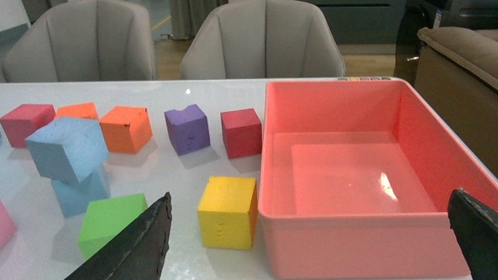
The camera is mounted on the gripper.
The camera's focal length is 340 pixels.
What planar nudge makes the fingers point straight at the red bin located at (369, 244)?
3.6 inches right; 7.7 inches down.
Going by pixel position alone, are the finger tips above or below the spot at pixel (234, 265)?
Above.
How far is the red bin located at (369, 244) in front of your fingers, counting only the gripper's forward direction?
5.9 inches.
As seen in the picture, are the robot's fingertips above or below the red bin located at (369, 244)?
Above.
